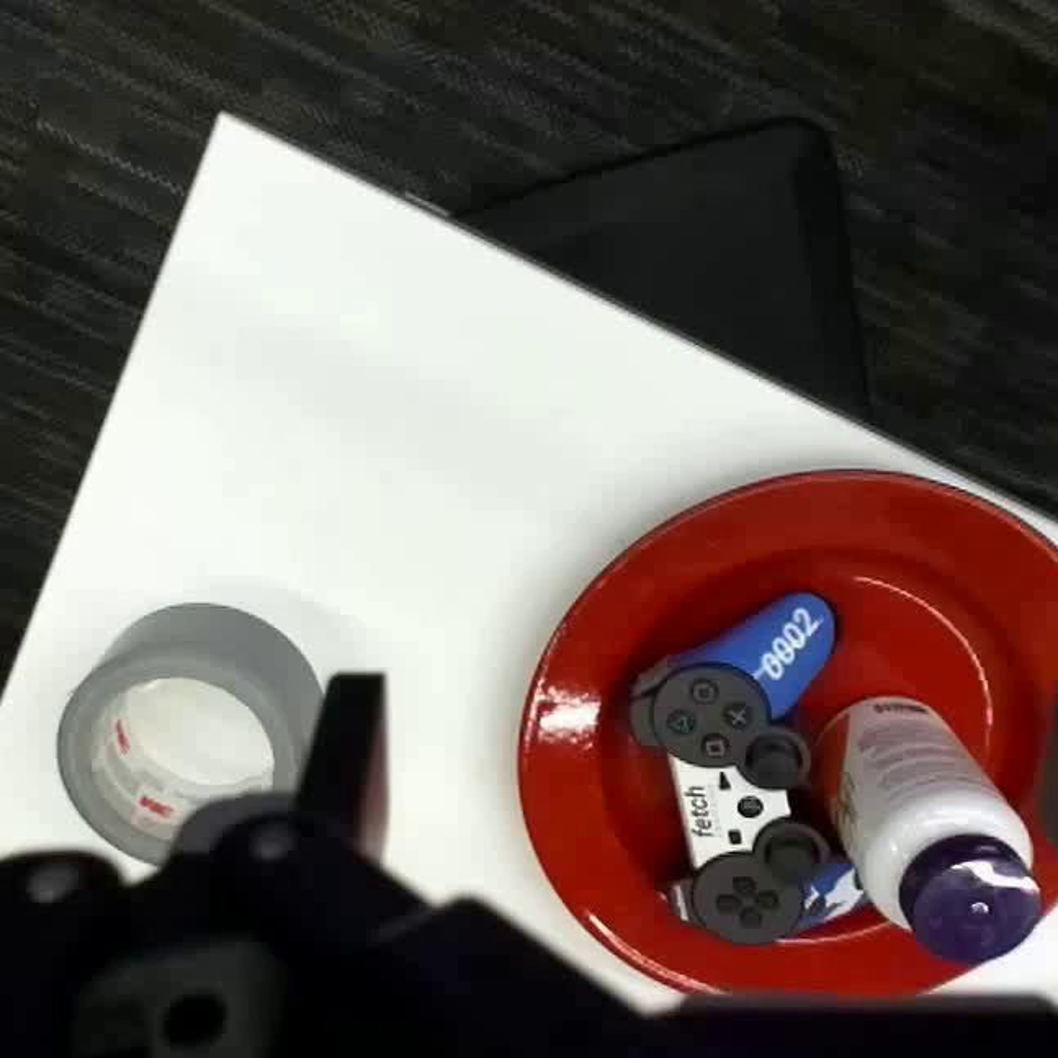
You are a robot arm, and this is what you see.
Query: How broad is the bottle at (936, 839)? Give it in centimetres.
Result: 6.4
Query: From the game controller at (712, 700), how far is the red plate at (973, 623)? Give it in centimetres.
Result: 12.8
Query: Say the depth of the red plate. Give it in centimetres.
Result: 51.9
Query: How long is the bottle at (936, 839), as best you can tell? Give it in centimetres.
Result: 12.0
Query: I'd like the distance from the camera to the grey tape roll. Give it in centimetres.
Result: 48.9
